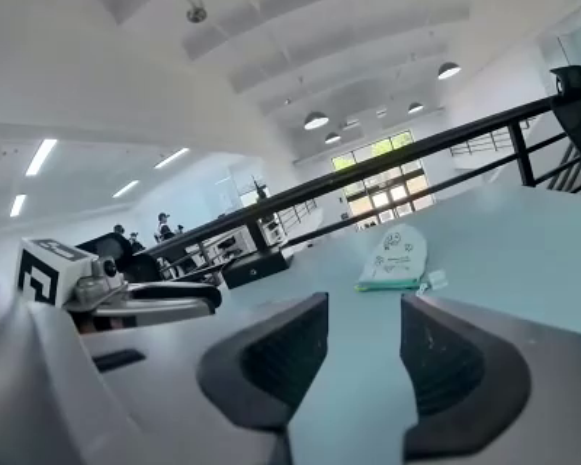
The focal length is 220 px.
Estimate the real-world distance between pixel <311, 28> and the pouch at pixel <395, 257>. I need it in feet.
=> They're about 15.5 ft apart.
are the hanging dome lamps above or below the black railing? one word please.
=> above
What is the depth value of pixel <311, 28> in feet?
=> Estimated at 10.3 ft.
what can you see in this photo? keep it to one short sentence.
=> a pale tabletop with a white and green item on it, black gripper jaws, a black and white marker, dark railings, ceiling lights, a big window and some people in the background.
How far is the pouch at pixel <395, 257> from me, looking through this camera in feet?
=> Maybe 1.5 ft.
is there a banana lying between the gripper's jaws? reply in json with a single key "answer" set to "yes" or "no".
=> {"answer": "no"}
